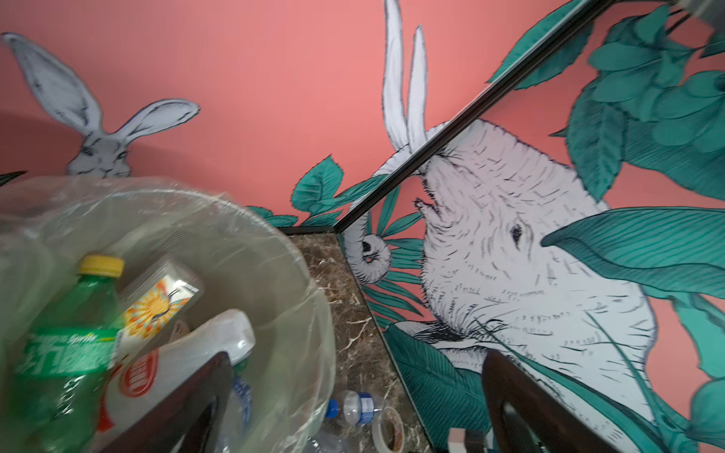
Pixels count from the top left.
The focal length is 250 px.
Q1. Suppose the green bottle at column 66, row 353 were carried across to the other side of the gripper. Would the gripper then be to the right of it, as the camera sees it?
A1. No

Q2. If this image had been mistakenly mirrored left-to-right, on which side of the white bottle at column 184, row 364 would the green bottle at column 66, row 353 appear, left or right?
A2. Right

